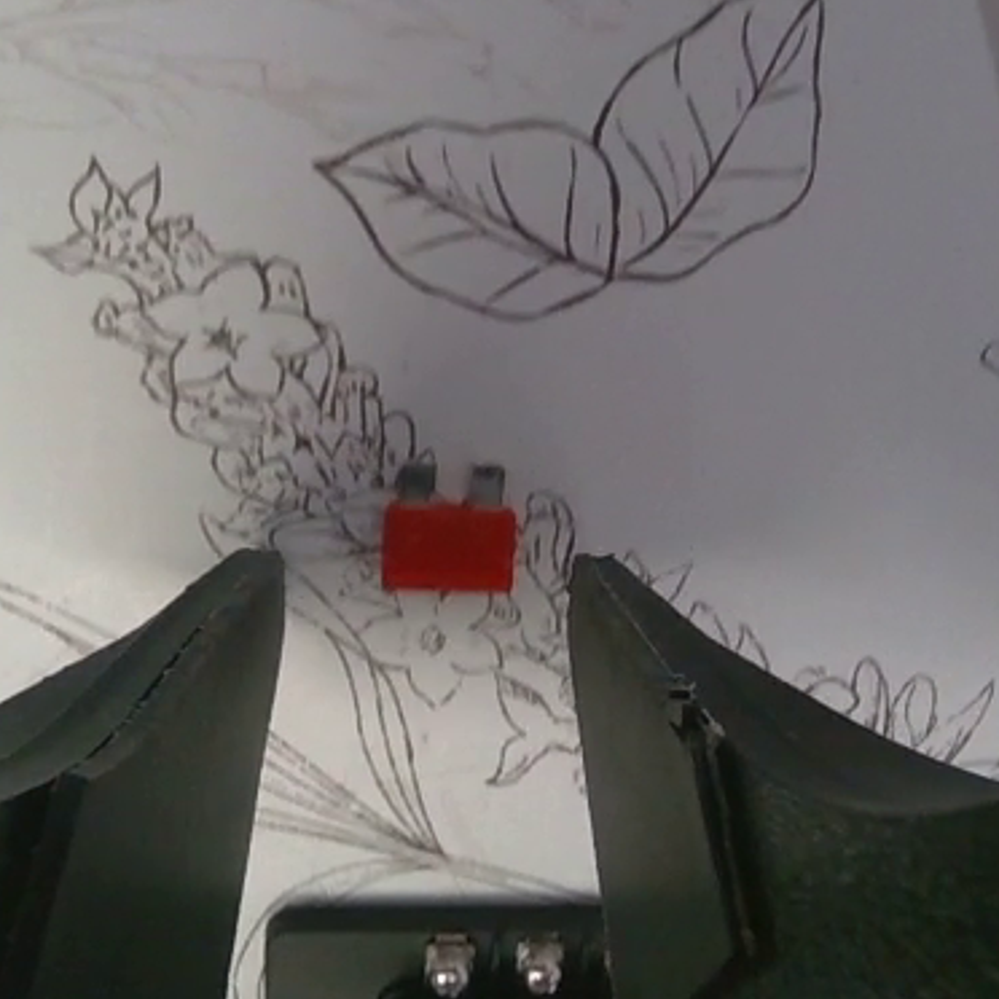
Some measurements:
Measured sideways from the fingers, the position of the red fuse near (447, 546) is 0.007 m right.
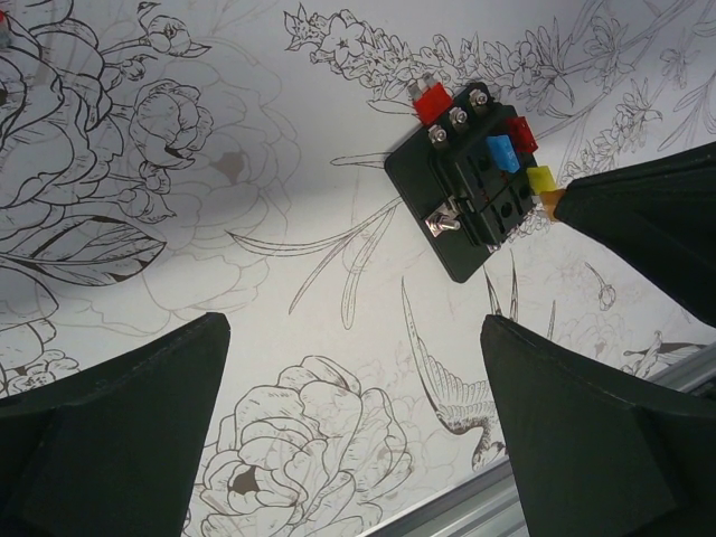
Measured sideways from the fingers, the position of the red fuse near (518, 129) is 0.083 m right.
